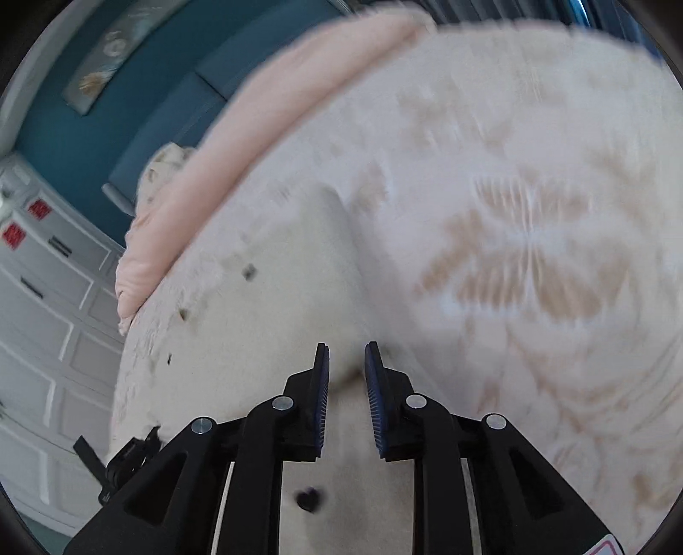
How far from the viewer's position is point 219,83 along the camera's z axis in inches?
42.40

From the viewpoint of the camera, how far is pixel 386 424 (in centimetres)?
7.4

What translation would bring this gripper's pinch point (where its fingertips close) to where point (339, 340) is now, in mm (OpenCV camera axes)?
(-4, -1, 48)

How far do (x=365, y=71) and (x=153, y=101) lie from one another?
1.35 meters

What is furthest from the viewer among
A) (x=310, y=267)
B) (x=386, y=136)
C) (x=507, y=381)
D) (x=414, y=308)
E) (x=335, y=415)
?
(x=386, y=136)

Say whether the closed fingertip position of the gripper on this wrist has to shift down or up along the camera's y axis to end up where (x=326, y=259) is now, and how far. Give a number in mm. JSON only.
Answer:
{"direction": "up", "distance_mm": 62}

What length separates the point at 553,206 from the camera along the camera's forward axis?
0.460ft

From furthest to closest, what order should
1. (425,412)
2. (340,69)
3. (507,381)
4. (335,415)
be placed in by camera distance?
(340,69)
(335,415)
(507,381)
(425,412)

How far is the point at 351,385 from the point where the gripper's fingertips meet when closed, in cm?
3.3

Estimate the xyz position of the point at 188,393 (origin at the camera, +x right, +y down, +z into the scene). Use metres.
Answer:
(-0.193, 0.131, 0.272)

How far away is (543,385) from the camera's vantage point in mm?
102

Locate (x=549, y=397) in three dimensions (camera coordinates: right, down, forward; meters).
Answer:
(0.105, 0.056, 0.096)

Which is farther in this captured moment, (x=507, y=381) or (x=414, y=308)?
(x=414, y=308)

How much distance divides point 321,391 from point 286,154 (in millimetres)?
595

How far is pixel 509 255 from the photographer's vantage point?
5.83 inches

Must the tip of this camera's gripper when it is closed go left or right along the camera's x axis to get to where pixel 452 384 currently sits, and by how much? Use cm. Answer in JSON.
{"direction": "right", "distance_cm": 6.0}

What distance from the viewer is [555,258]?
127mm

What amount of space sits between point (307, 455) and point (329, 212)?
253mm

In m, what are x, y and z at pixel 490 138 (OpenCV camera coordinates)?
(0.150, -0.152, 0.209)

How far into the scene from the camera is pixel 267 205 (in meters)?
0.43

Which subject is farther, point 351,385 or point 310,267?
point 310,267

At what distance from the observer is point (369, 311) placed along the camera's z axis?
18.6 centimetres

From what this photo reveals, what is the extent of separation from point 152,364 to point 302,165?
1.593 feet

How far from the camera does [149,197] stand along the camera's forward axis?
1.01 metres

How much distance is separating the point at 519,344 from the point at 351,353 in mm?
103

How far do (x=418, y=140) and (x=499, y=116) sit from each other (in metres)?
0.11

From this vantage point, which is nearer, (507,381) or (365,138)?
(507,381)
